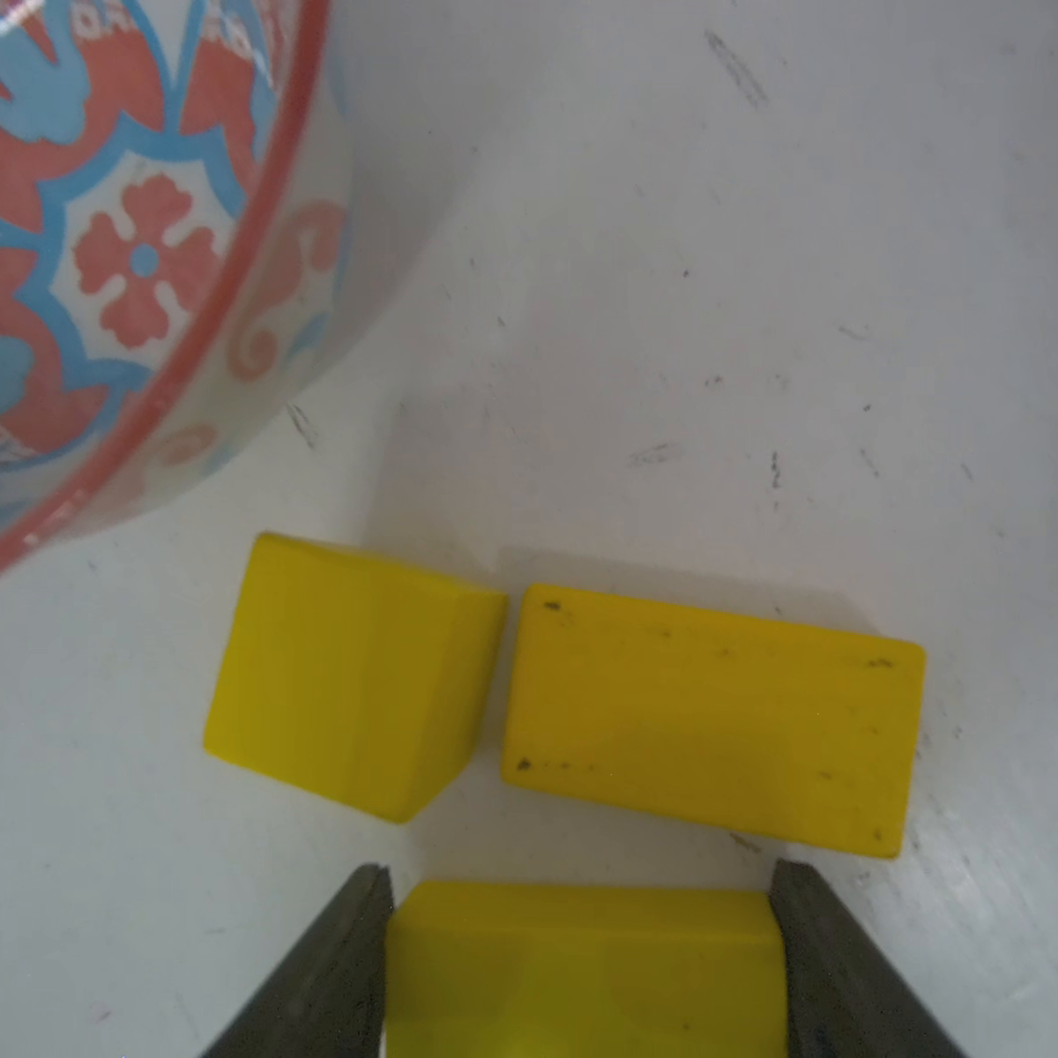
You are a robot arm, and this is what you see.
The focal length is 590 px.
The yellow cube at x=353, y=677 — depth?
=> 7.6 cm
Tell me the actual length of the yellow brick at x=710, y=714.
=> 5.7 cm
Estimate the camera's range to the yellow block at x=581, y=960.
=> 7.8 cm
Along the viewing direction, how far away is the yellow brick at x=710, y=714?
=> 8.5 cm
